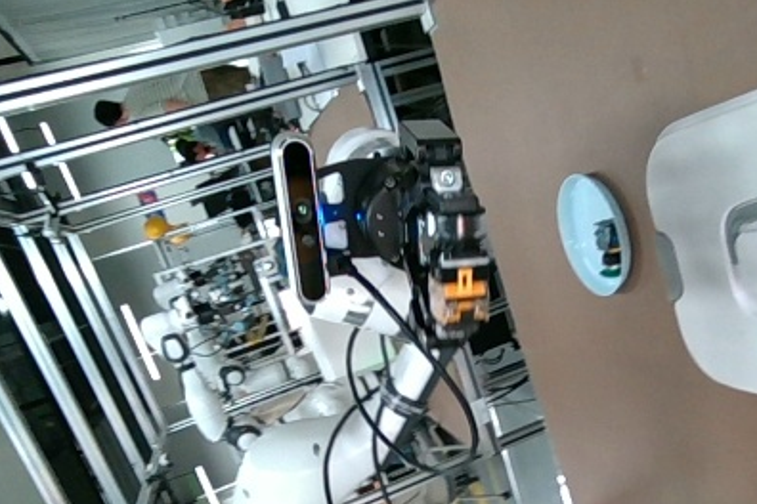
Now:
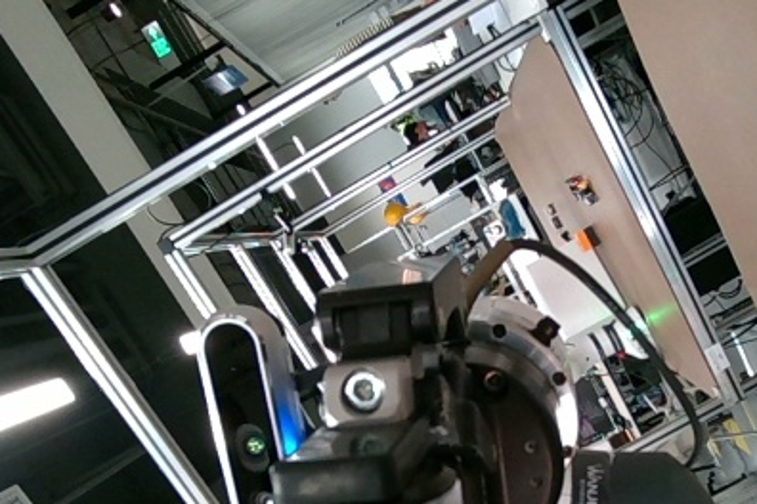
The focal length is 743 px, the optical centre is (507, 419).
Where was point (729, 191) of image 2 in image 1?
[517, 257]
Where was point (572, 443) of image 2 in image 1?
moved
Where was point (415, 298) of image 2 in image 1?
moved
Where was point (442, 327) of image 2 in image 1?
moved
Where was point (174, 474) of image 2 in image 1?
out of view
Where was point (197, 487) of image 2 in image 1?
out of view
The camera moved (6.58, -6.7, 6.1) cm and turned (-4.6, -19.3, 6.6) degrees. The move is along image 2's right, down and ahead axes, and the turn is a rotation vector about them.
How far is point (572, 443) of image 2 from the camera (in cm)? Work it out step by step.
In image 1: it moved, so can't triangulate
Estimated depth ~ 30.5 cm
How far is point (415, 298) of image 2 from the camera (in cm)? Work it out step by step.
In image 1: it moved, so can't triangulate
Estimated depth ~ 20.6 cm
